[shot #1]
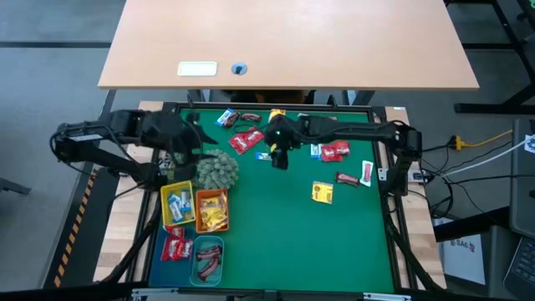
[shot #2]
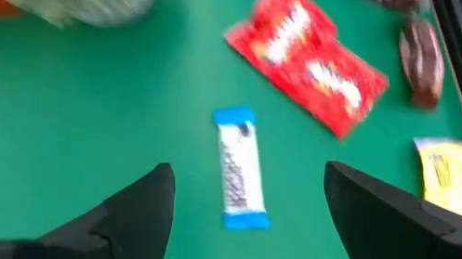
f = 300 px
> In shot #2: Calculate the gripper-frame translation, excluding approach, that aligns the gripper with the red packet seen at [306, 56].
2.7 inches right / 0.8 inches up
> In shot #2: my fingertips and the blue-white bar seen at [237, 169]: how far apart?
5.5 inches
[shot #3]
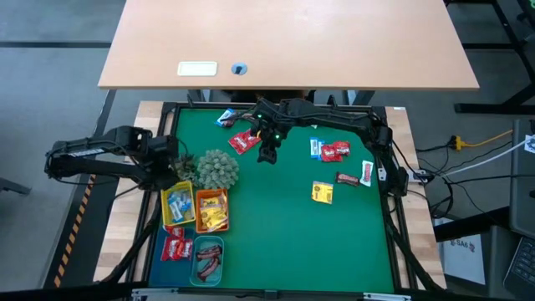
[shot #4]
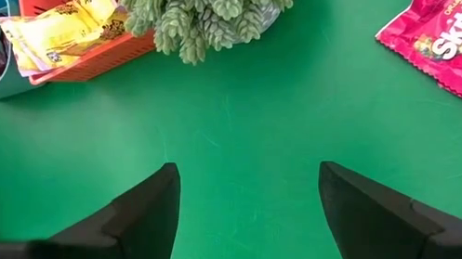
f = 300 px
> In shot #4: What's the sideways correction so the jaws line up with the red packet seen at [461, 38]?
5.9 inches right
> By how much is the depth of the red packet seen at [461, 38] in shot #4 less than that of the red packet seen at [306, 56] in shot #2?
2.9 inches
